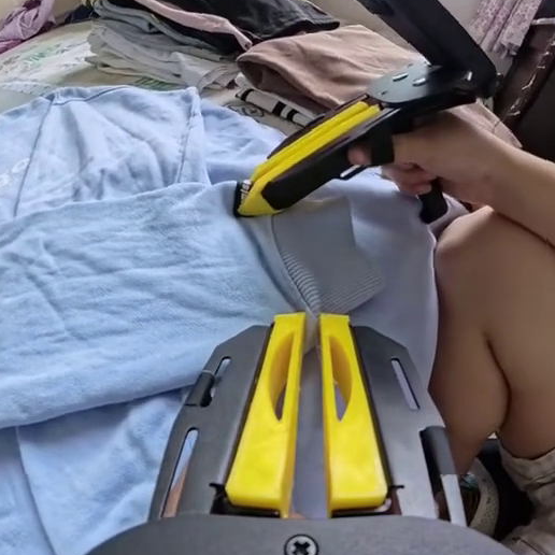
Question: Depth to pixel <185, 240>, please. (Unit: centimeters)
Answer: 21.3 cm

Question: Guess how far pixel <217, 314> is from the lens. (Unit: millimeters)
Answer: 186 mm

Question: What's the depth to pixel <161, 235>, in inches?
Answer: 8.5 in

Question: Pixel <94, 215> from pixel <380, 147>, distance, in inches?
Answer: 8.9 in

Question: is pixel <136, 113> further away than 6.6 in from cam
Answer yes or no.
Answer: Yes

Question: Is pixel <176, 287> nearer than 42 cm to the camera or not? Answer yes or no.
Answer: Yes

